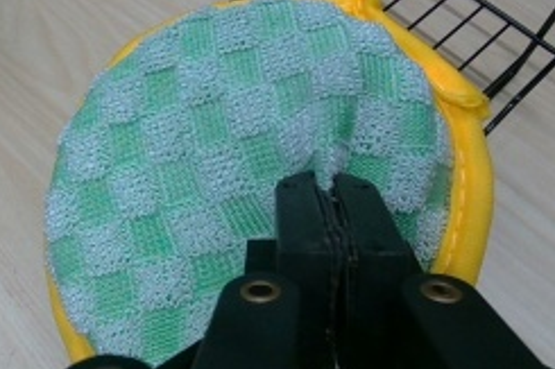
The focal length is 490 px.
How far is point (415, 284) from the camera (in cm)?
7.3
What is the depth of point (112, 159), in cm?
14.0
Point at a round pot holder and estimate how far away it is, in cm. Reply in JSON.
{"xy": [277, 87], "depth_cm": 12.9}
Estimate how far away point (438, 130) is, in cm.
12.6
